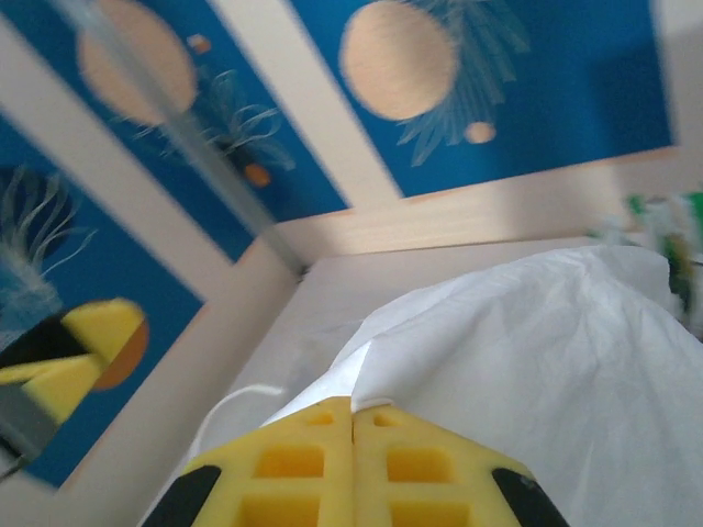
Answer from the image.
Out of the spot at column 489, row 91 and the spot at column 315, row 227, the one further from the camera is the spot at column 315, row 227.
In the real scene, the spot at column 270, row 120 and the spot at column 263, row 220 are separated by twenty-nine centimetres, point to point.
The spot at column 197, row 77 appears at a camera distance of eighty-one centimetres.
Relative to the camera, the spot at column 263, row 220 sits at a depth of one hundred four centimetres.
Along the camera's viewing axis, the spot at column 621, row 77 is fifty-one centimetres out.
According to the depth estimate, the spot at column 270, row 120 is eighty-one centimetres from the camera.
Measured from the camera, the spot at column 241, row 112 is eighty-three centimetres away.
